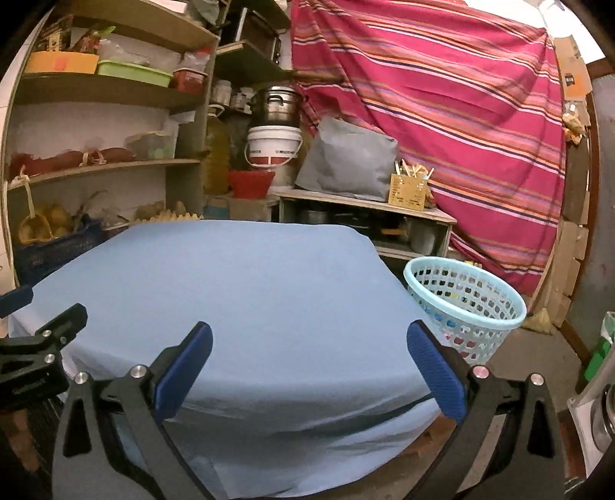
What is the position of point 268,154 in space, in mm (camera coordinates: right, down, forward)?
(-204, -506, 1133)

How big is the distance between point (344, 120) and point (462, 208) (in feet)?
2.658

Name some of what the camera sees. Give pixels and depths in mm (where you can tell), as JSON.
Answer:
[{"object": "pale blue perforated basket", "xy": [467, 312]}, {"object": "striped pink cloth", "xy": [442, 115], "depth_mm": 976}, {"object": "low cabinet", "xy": [365, 215], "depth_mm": 1075}]

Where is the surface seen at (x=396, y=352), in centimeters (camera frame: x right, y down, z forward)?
(9.5, 10.8, 22.9)

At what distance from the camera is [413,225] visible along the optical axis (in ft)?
3.306

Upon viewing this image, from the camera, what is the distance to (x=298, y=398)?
185mm

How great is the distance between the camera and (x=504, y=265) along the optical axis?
1.085 meters

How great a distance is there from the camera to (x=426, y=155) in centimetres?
106.3

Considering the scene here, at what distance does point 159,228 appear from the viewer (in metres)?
0.607

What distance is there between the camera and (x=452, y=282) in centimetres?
46.5

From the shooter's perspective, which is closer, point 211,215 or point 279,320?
point 279,320

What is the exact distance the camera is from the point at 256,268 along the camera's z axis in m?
0.411

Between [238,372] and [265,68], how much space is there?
1.438 metres

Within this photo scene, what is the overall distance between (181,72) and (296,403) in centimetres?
110.6

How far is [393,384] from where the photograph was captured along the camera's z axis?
0.196 metres

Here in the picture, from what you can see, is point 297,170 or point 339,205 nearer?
point 339,205

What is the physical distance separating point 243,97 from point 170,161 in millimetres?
744

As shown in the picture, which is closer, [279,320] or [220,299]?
[279,320]
